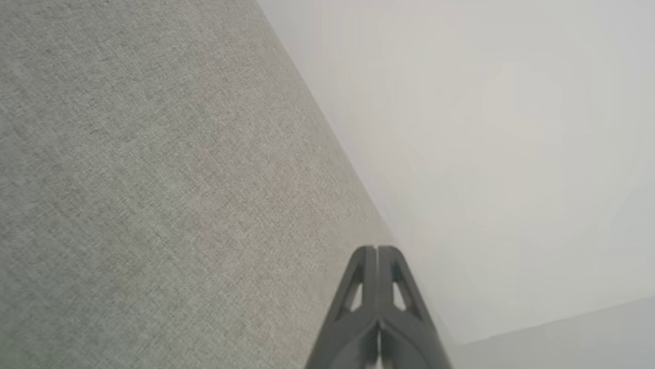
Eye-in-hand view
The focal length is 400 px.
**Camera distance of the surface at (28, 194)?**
The camera is 16.1 centimeters from the surface at (28, 194).

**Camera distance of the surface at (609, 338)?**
The camera is 73.1 centimeters from the surface at (609, 338).

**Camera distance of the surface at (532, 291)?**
The camera is 73.6 centimeters from the surface at (532, 291).

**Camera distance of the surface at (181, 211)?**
The camera is 21.5 centimeters from the surface at (181, 211).

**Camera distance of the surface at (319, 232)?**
The camera is 31.7 centimeters from the surface at (319, 232).

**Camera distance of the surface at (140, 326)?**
The camera is 17.7 centimeters from the surface at (140, 326).

